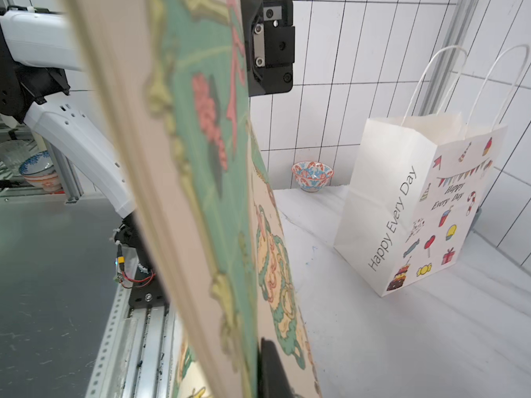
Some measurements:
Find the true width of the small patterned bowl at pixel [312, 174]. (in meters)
0.114
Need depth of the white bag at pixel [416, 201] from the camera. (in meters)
0.387
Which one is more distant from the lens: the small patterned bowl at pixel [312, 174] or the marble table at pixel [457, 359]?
small patterned bowl
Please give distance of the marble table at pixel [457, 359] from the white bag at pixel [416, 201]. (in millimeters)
228
